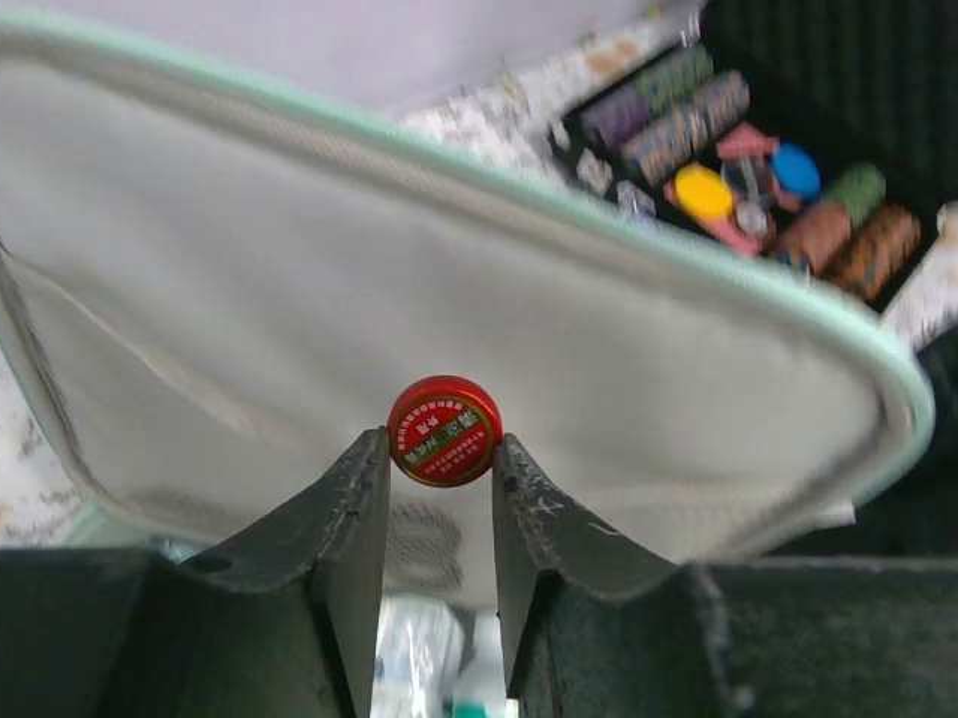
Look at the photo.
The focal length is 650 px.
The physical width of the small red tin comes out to 1.0 inches.
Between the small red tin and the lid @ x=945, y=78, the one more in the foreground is the small red tin.
